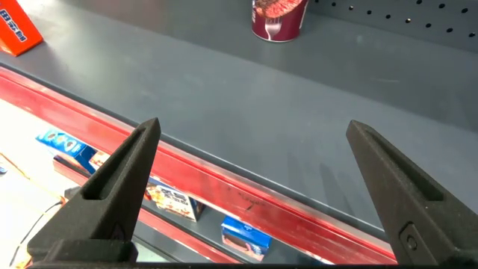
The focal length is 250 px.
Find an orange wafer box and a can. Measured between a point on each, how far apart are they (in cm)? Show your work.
Orange wafer box: pixel (20, 36), depth ≈ 30.4 cm
Can: pixel (278, 14), depth ≈ 31.4 cm
Offset in the image plane ≈ 32.4 cm
Depth offset = 31.4 - 30.4 = 1.0 cm
Total distance = sqrt(offset in the image plane^2 + depth offset^2) = sqrt(32.4^2 + 1.0^2) = 32.4 cm
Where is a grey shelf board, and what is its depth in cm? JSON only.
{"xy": [255, 101], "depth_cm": 27.6}
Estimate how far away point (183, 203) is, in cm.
53.7
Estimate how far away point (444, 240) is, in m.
0.065
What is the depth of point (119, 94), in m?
0.276
